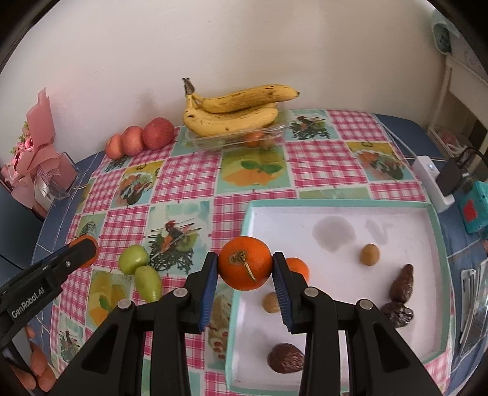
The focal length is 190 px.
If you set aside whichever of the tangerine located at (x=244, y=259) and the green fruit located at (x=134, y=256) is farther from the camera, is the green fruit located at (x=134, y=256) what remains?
no
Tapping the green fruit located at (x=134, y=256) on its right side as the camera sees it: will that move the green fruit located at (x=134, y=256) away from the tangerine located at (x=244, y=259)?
yes
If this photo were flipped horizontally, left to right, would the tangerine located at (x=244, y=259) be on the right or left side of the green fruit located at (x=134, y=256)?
left
